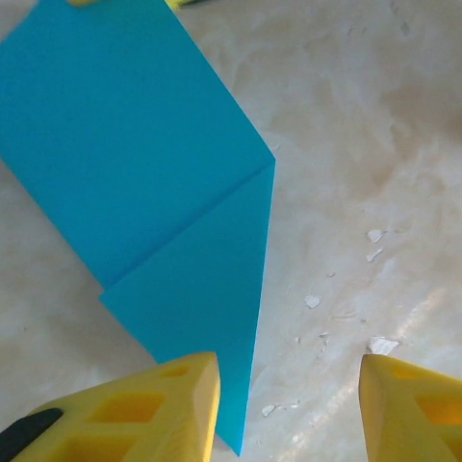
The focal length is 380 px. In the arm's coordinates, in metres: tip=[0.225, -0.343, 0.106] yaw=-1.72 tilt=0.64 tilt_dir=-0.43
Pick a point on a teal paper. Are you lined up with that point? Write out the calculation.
Teal paper: at (112, 117)
Spot straight below the gripper: (251, 334)
Gap right in the picture ≈ -0.058 m
Gap up in the picture ≈ 0.081 m
Picture right, in the arm's axes = (cos(yaw), sin(yaw)) = (cos(-1.72), sin(-1.72)) = (-0.149, -0.989)
Picture up, in the arm's axes = (-sin(yaw), cos(yaw)) = (0.989, -0.149)
Move = gap right * picture right + gap up * picture up = -0.058 * (-0.149, -0.989) + 0.081 * (0.989, -0.149) = (0.089, 0.045) m
Goal = tip + move = (0.225, -0.343) + (0.089, 0.045) = (0.314, -0.298) m
Distance to move = sqrt(0.089^2 + 0.045^2) = 0.100 m
Lined up (within 0.02 m)? 0.100 >= 0.02, so no
